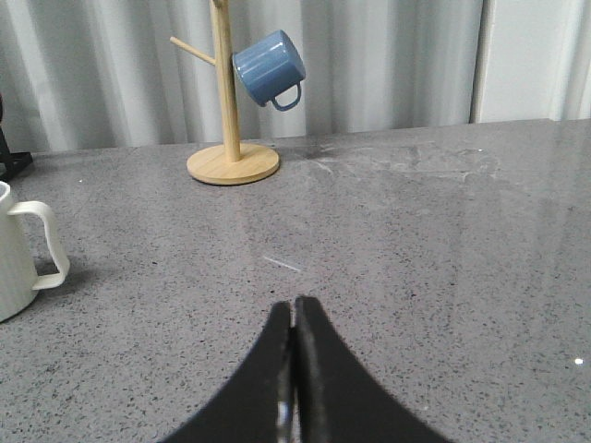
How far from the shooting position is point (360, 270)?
1.307ft

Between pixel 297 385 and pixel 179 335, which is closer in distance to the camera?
pixel 297 385

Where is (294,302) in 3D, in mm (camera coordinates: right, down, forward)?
(1, 73, 362)

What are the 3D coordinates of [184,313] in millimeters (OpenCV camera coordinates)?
(-86, 81, 362)

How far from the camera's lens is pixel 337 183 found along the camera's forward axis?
0.571 meters

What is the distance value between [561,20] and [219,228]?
1.963 ft

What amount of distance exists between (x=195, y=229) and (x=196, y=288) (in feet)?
0.354

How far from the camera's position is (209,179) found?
0.584 meters

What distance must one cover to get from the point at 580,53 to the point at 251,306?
0.656 m

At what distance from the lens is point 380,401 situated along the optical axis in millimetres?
71

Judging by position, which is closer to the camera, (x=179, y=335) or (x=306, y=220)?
(x=179, y=335)

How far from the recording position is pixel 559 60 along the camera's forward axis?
70.6 centimetres

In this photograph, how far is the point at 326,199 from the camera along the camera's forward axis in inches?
20.84

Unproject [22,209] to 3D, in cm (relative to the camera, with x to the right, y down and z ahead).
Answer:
(-20.9, -0.1, 35.5)

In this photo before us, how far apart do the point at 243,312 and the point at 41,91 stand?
569mm

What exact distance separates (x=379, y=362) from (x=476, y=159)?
1.306 feet

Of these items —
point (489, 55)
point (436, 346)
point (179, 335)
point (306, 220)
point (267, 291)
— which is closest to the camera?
point (436, 346)

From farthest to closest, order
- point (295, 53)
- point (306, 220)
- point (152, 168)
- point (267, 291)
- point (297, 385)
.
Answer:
1. point (152, 168)
2. point (295, 53)
3. point (306, 220)
4. point (267, 291)
5. point (297, 385)

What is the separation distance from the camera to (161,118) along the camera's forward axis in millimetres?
761

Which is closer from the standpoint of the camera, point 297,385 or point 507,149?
point 297,385

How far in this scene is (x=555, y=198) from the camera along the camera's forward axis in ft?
1.631

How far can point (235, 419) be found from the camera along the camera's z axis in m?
0.066

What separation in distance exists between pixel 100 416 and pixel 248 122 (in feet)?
1.841
